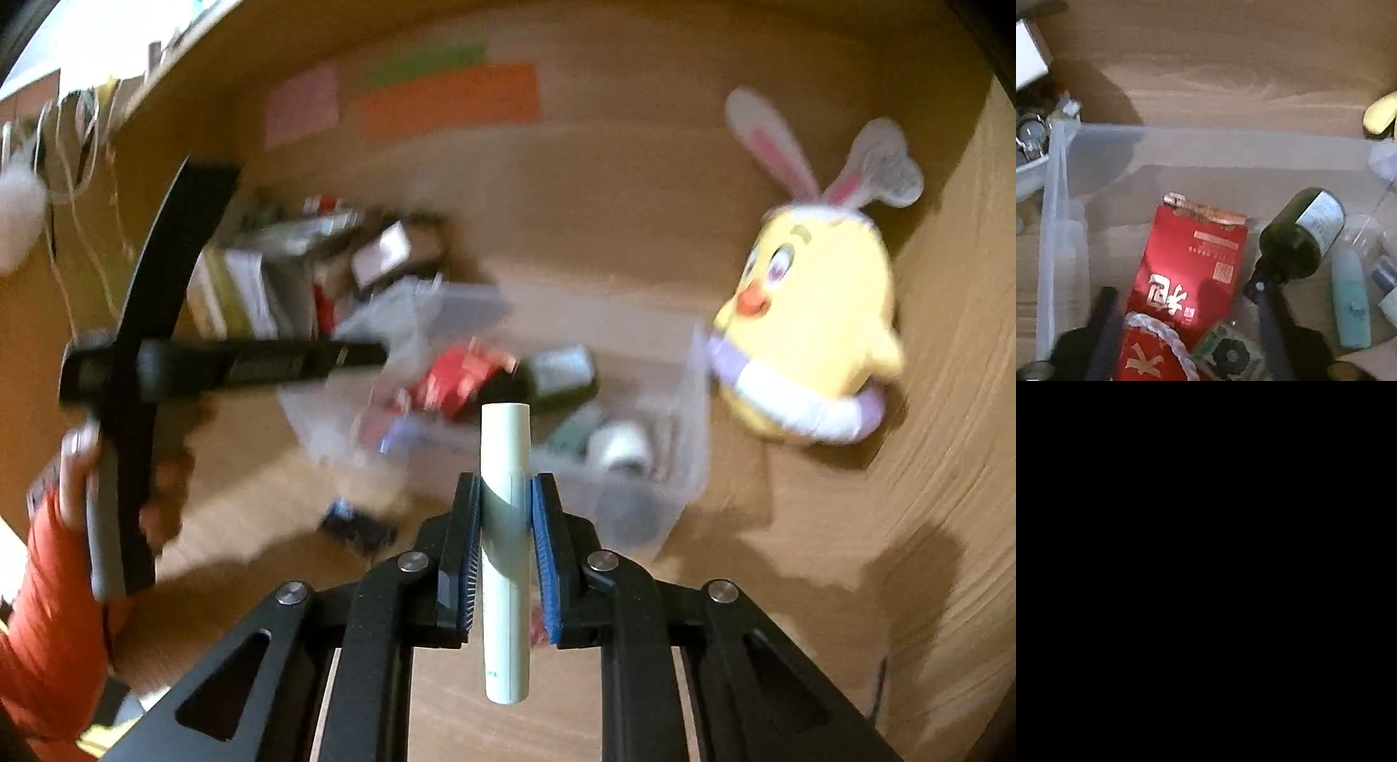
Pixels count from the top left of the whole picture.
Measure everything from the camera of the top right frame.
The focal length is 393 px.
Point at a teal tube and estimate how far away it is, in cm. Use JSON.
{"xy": [1349, 304], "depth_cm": 22.5}
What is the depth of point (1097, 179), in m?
0.232
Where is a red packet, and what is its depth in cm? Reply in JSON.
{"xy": [1193, 265], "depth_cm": 21.6}
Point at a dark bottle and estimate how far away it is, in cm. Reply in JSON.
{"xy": [1298, 233], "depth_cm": 22.4}
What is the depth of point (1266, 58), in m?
0.312
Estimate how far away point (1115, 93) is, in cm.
30.4
